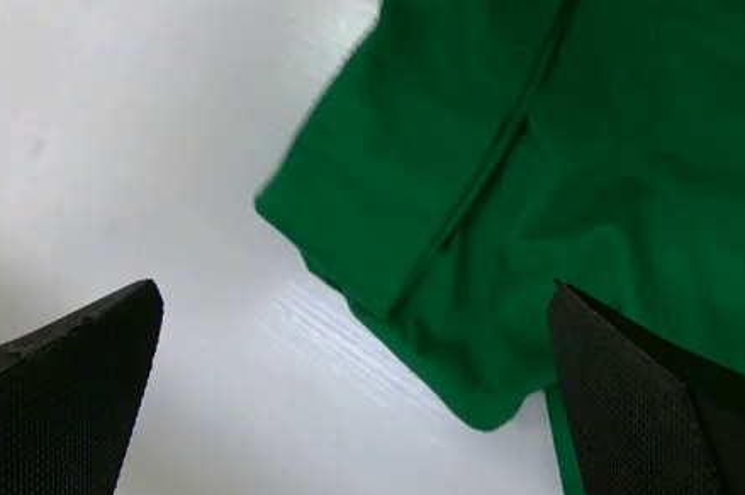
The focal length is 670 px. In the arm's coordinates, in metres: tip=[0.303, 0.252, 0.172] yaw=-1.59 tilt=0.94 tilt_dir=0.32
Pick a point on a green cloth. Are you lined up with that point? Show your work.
Green cloth: pixel (625, 88)
Spot straight below the gripper: (513, 254)
Error right in the image ≈ 0.046 m
Error up in the image ≈ 0.069 m
Image right, in the arm's axes = (cos(yaw), sin(yaw)) = (cos(-1.59), sin(-1.59)) = (-0.019, -1.000)
Image up, in the arm's axes = (-sin(yaw), cos(yaw)) = (1.000, -0.019)
Move = error right × image right + error up × image up = 0.046 × (-0.019, -1.000) + 0.069 × (1.000, -0.019) = (0.068, -0.047) m
Target = tip + move = (0.303, 0.252) + (0.068, -0.047) = (0.371, 0.205) m
Distance to move = √(0.068² + (-0.047)²) = 0.083 m
Lined up (within 0.02 m)? 0.083 ≥ 0.02, so no
